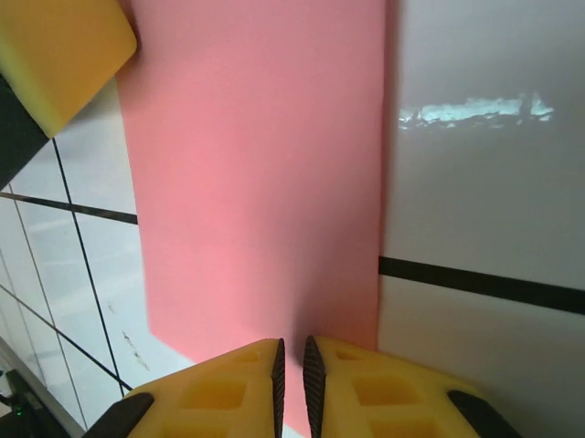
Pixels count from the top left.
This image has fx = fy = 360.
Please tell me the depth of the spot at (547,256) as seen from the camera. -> 0.05m
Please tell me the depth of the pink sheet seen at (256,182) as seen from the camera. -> 0.09m
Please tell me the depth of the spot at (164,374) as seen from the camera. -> 0.16m
